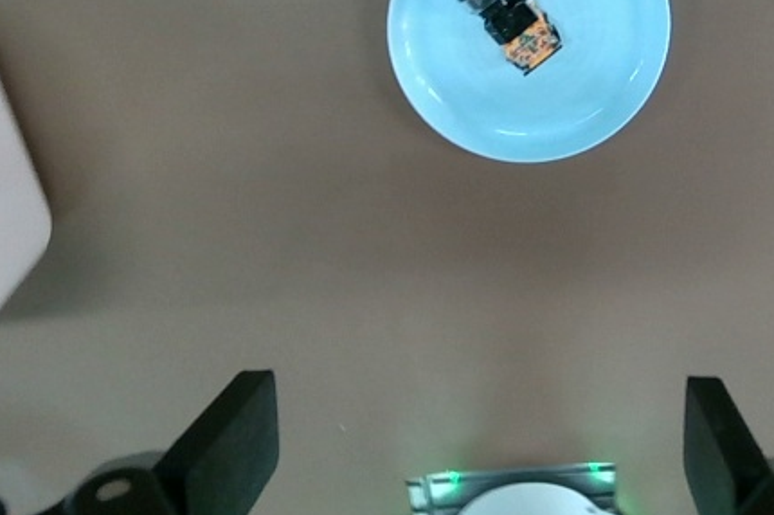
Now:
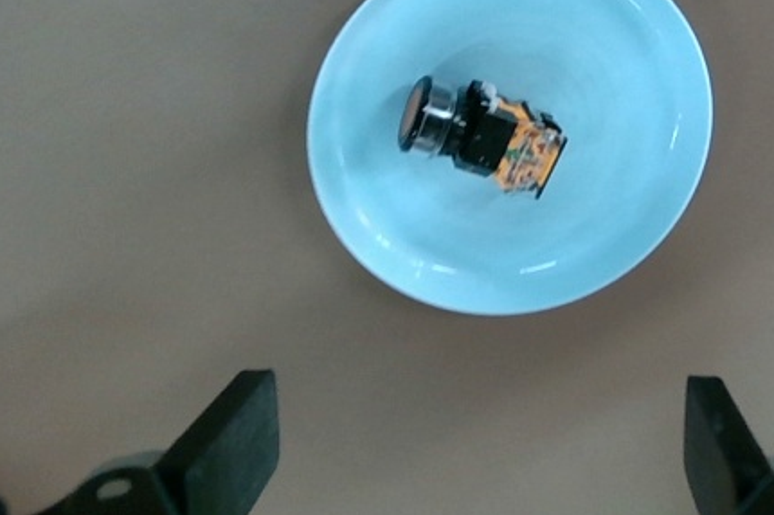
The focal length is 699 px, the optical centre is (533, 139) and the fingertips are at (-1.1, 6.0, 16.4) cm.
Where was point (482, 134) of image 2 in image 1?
[513, 14]
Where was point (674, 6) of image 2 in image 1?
out of view
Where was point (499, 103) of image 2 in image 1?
[533, 1]
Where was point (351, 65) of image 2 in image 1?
out of view
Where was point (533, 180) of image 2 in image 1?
[527, 62]
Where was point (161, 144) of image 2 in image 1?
out of view
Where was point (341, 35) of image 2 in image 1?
out of view
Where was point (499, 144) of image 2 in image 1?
[519, 27]
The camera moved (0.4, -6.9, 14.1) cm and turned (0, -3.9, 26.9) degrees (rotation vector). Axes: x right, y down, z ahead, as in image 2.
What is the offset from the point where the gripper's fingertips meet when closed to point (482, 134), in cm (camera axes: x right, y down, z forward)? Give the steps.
Same point in image 1: (513, 14)
Lens distortion: small
Without the rotation = (513, 14) rotated by (0, 3.9, -26.9) degrees = (505, 26)
Parallax in y = 26 - 134 = -108 px
Pixels from centre = 26 - 139 = -113 px
Depth = (focal length * move down - pixels from centre * move ahead) / parallax = (699 * (-6.9) - (-113) * 14.1) / (-108) = (-4823.1 - (-1593.3)) / (-108) = -3229.8 / (-108) = 29.9 cm
Right of the camera = (x - centre x) * depth / focal length = (482 - 533) * 29.9 / 699 = -2.2 cm
Down from the camera = (y - centre y) * depth / focal length = (134 - 139) * 29.9 / 699 = -0.2 cm
Offset = (right, down, depth) - fingertips = (-2.2, -0.2, 29.9) - (-1.1, 6.0, 16.4) = (-1.1, -6.2, 13.5) cm
Between the fingers? no
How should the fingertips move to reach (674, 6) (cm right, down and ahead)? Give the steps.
Same point in image 1: out of view, so can't triangulate
Depth by eye ≈ 31.2 cm
Right of the camera = (x - centre x) * depth / focal length = (674 - 533) * 31.2 / 699 = 6.3 cm
Down from the camera = (y - centre y) * depth / focal length = (6 - 139) * 31.2 / 699 = -5.9 cm
Offset = (right, down, depth) - fingertips = (6.3, -5.9, 31.2) - (-1.1, 6.0, 16.4) = (7.4, -11.9, 14.8) cm
Between the fingers? no
